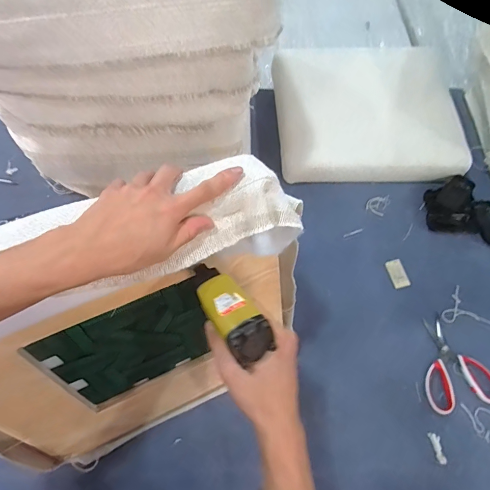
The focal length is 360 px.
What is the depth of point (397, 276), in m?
0.787
